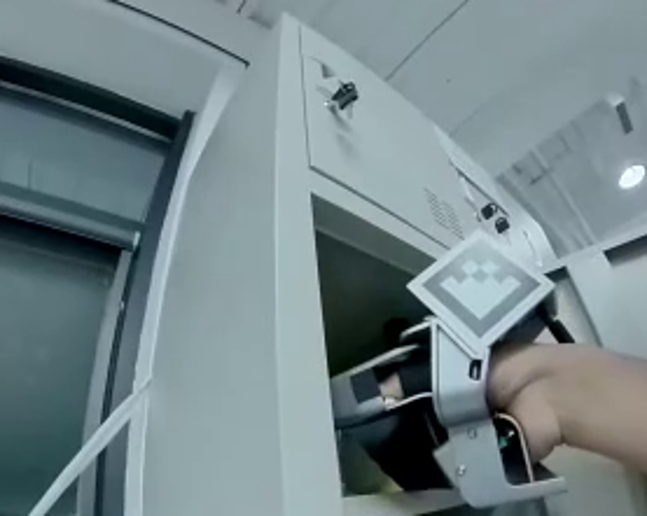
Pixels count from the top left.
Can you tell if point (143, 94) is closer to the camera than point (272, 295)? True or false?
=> false
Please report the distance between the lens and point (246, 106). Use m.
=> 0.473
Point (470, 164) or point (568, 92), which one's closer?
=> point (470, 164)
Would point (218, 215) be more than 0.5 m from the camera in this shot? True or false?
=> false
